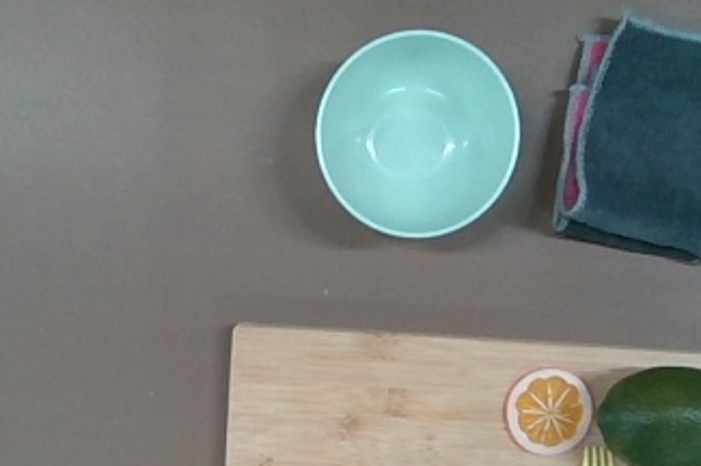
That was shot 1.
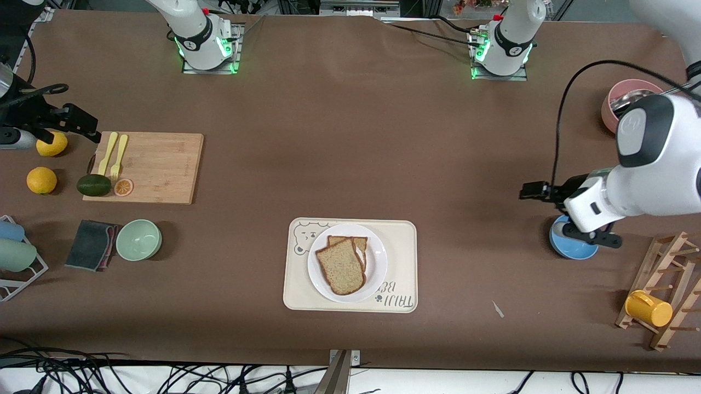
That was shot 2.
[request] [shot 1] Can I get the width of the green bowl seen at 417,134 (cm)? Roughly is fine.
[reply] ~12 centimetres
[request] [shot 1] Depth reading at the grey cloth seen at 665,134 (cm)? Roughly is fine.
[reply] ~52 centimetres
